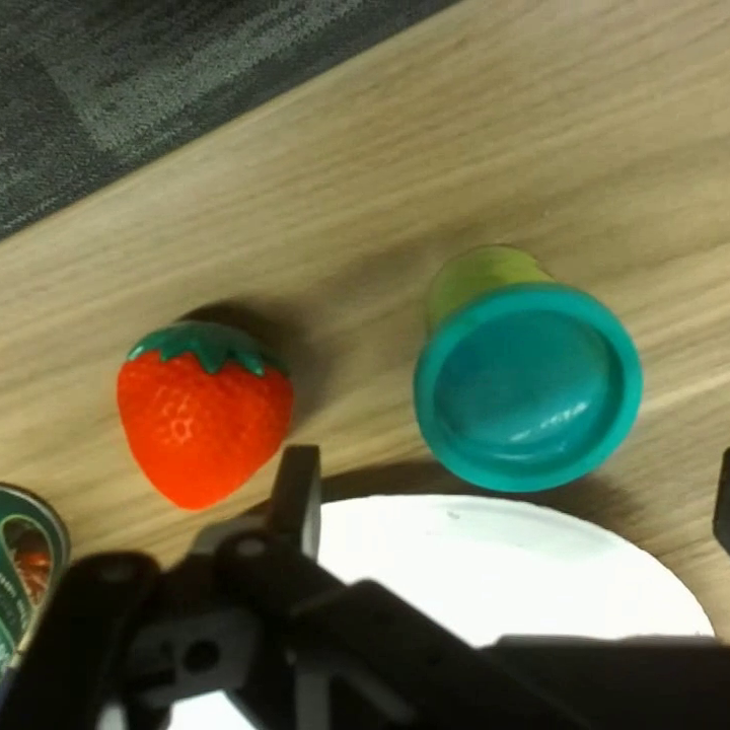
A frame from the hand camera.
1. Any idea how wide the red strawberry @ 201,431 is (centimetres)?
4.4 centimetres
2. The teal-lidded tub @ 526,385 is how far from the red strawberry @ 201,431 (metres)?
0.080 metres
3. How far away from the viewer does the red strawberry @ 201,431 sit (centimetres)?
18.4 centimetres
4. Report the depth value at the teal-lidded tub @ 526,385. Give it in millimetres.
171 millimetres
